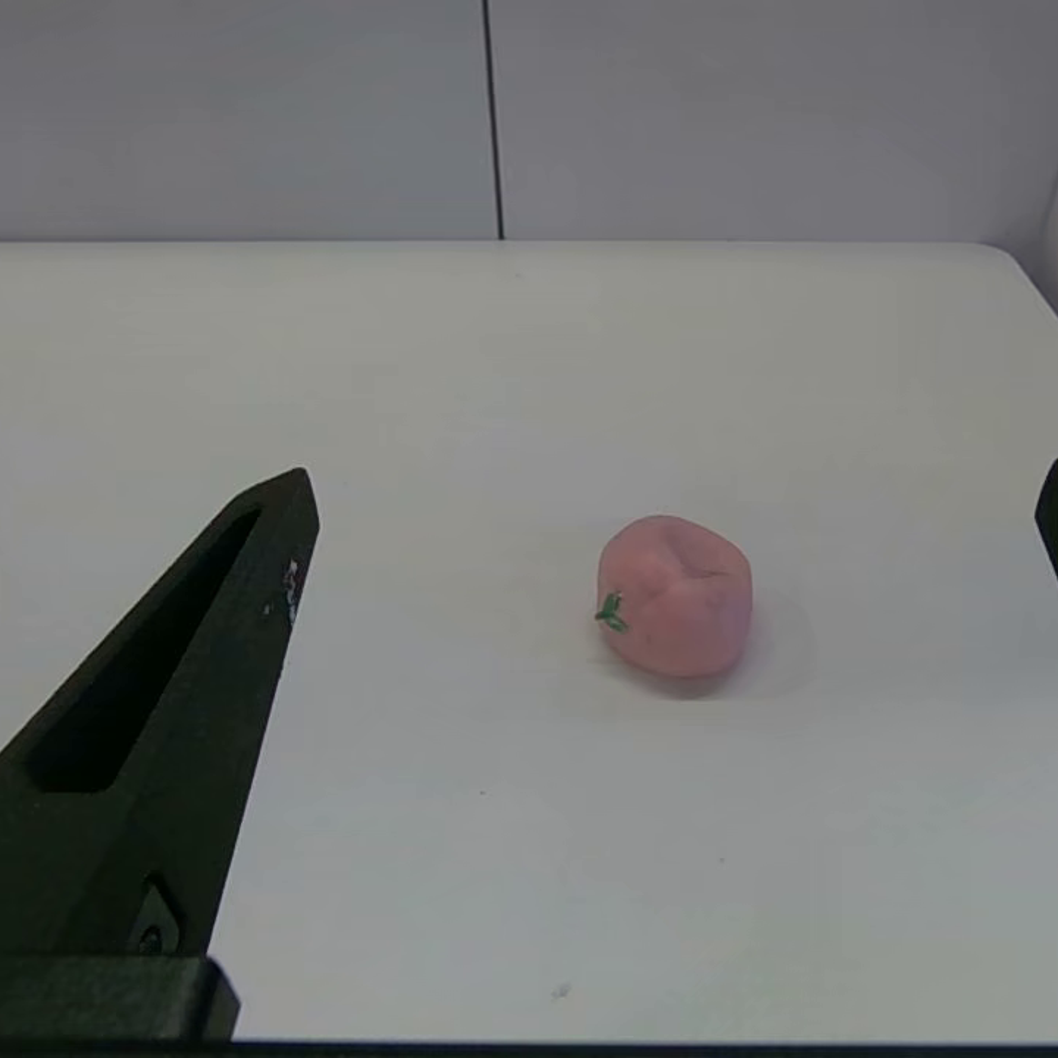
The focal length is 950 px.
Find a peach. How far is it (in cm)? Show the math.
Position in the image: (675, 595)
Edge pixels: (665, 679), (684, 518)
Span in pixels = √((684 - 665)² + (679 - 518)²) = 162 px
Physical span ≈ 5.7 cm
Depth = focal length · physical span / span in pixels = 950 · 5.7 / 162 = 33.4 cm
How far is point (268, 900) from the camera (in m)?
0.272
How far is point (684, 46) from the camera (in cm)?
58.2
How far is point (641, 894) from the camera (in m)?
0.271
